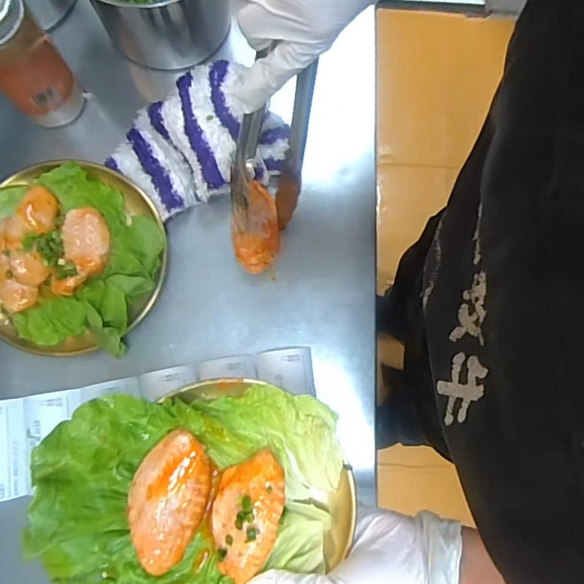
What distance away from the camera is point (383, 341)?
121.2 centimetres

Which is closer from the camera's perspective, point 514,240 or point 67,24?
point 514,240

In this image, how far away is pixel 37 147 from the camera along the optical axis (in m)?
0.45

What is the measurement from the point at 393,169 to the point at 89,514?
3.947ft

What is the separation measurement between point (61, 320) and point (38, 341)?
2.6 cm

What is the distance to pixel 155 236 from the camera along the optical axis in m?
0.43

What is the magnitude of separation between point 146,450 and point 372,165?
0.32 meters

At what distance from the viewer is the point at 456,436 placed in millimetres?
217

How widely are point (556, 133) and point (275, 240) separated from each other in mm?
292

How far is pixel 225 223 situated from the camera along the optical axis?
44.3 cm

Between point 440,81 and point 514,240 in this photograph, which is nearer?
point 514,240

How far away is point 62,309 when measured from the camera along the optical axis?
0.42 meters

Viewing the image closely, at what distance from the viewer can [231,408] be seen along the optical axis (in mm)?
333

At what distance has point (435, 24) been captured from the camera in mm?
1389

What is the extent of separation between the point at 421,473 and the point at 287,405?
0.94 metres

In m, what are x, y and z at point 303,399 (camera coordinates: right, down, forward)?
(0.009, 0.072, 0.321)

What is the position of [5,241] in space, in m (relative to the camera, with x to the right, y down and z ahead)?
(-0.228, -0.040, 0.405)

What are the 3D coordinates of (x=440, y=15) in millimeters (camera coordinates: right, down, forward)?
(443, -819, 1387)

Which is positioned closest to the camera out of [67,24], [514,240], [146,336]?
[514,240]

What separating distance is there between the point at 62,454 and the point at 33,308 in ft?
0.57

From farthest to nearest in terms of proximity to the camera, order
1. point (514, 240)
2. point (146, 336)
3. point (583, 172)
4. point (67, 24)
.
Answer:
point (67, 24), point (146, 336), point (514, 240), point (583, 172)

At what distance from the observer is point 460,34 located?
140.0cm

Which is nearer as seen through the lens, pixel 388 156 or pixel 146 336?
pixel 146 336
